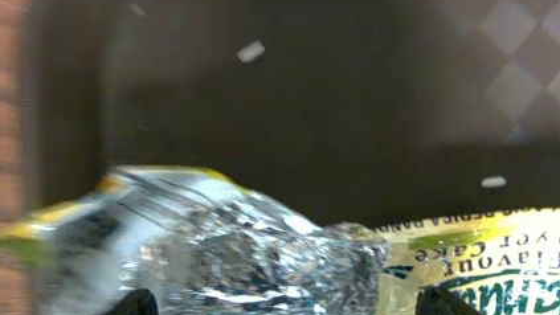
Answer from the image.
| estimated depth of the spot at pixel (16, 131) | 11.3 cm. |
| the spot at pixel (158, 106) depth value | 11.2 cm. |
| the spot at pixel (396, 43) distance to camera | 11.4 cm. |
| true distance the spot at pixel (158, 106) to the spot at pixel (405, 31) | 6.8 cm. |
